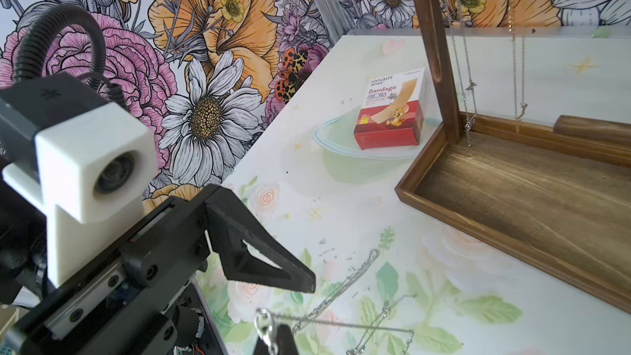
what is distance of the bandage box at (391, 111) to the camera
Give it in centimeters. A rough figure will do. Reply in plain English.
That's 49 centimeters.
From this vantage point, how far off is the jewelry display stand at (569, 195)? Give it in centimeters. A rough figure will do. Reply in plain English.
Maybe 33 centimeters.
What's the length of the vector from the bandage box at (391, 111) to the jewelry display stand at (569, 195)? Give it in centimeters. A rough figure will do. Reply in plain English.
My estimate is 25 centimeters.
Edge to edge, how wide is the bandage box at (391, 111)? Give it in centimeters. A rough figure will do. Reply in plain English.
roughly 11 centimeters
